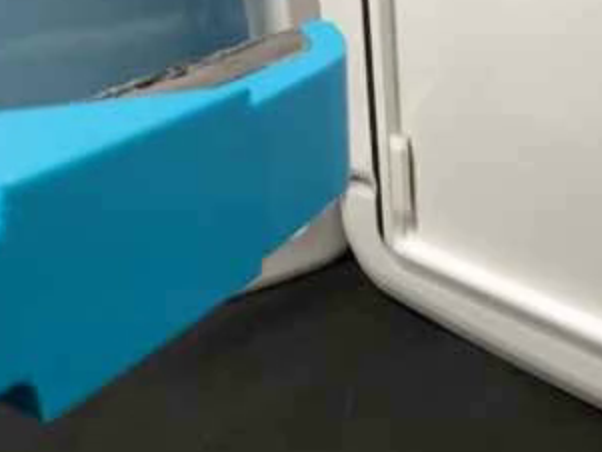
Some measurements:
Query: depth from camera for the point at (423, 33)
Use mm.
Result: 340 mm.
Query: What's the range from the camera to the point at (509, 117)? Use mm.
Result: 321 mm.
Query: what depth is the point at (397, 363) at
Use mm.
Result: 381 mm.
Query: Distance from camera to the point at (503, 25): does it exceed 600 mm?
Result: No.
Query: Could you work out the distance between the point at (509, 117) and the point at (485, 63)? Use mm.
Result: 22 mm.
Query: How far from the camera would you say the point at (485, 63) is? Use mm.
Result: 320 mm.
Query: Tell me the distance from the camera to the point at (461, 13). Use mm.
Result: 321 mm.
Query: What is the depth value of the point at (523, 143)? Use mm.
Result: 320 mm.
